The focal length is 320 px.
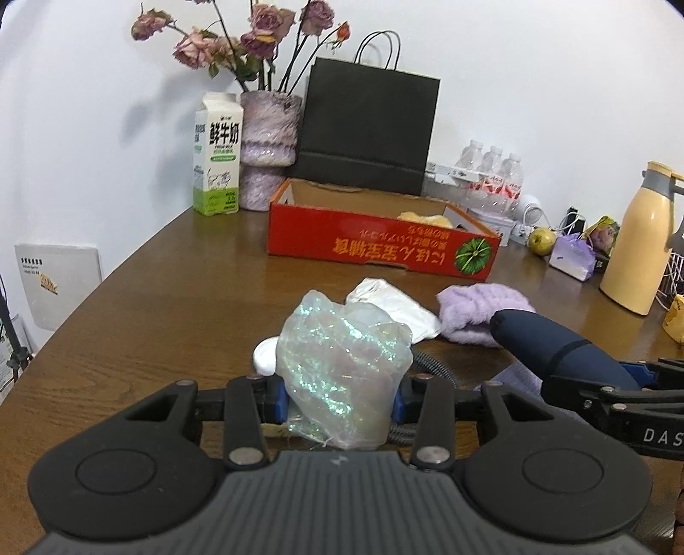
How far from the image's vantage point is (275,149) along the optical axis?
1.802 ft

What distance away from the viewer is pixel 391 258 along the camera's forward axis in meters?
0.422

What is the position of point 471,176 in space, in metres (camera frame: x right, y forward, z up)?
(0.266, 0.586, 0.221)

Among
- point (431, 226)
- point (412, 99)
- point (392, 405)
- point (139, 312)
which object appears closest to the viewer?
point (392, 405)

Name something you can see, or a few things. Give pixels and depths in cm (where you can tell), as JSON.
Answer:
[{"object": "milk carton", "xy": [215, 155], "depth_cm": 50.3}, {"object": "black paper bag", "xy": [367, 127], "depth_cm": 55.8}, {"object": "crinkly bag", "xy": [342, 366], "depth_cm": 11.2}, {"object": "cream-yellow flask", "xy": [639, 238]}, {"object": "green fruit", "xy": [542, 240], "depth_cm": 62.7}]

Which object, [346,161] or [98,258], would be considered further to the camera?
[98,258]

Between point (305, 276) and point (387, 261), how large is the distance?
0.385 feet

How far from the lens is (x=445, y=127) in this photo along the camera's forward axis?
26.27 inches

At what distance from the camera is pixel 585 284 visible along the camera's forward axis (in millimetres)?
535

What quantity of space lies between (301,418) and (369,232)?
31.5cm

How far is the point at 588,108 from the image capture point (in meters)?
0.637

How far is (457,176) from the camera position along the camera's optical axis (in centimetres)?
59.8

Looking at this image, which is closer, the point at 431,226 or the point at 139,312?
the point at 139,312

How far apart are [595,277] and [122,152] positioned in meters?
1.209

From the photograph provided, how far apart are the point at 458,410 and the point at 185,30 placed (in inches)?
33.22

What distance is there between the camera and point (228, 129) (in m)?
0.497

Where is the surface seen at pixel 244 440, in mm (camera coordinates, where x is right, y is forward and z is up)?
(-22, 65, -36)

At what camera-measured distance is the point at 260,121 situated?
1.697 feet
